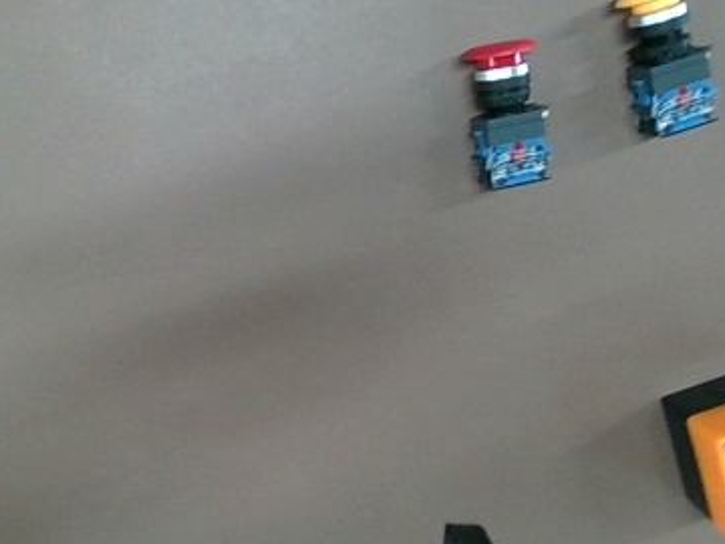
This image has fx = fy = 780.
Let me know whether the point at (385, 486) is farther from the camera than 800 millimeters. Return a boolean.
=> false
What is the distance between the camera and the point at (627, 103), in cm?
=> 46.8 centimeters
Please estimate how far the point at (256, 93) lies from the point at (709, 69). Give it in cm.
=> 26.2 centimeters
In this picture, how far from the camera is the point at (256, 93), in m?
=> 0.437 meters
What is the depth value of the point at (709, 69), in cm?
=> 47.1 centimeters
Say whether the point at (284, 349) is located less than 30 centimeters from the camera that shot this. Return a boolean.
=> false
